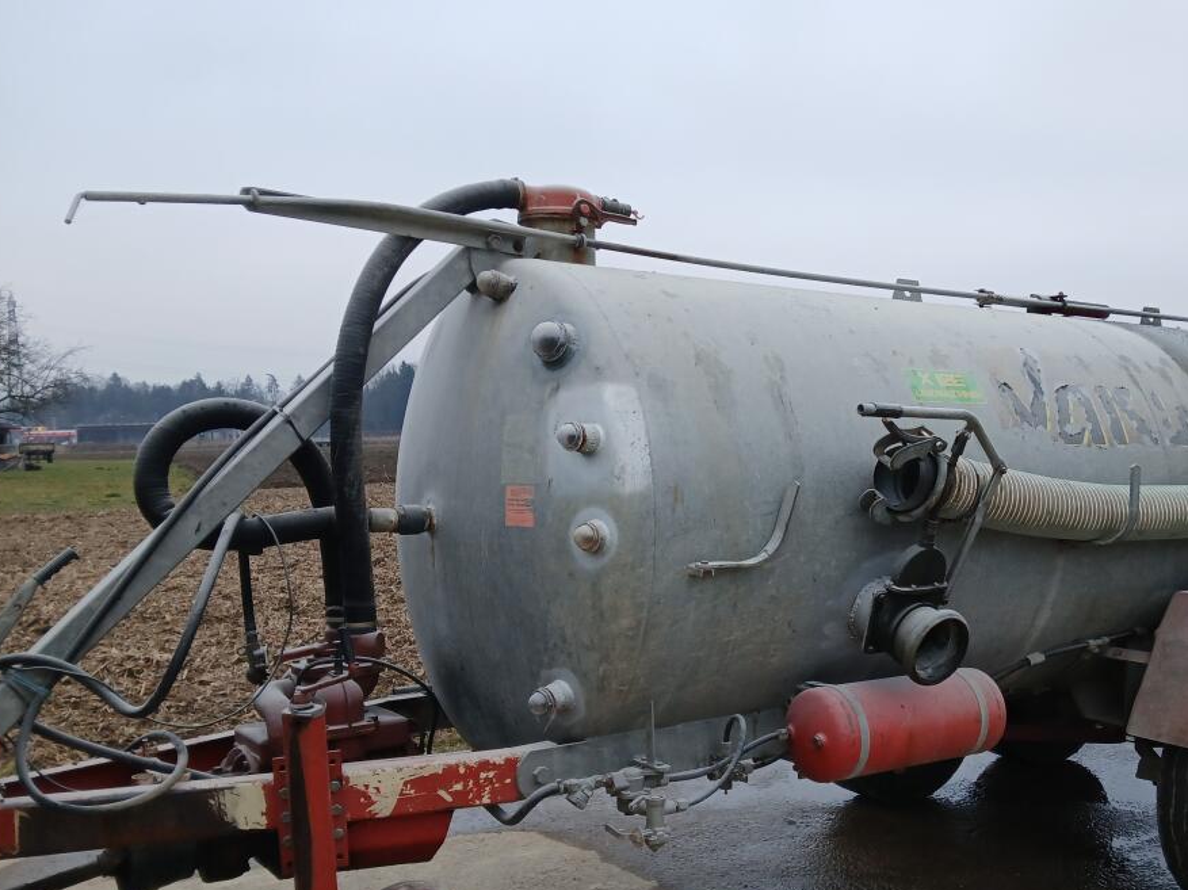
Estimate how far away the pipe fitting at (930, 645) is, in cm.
335.9
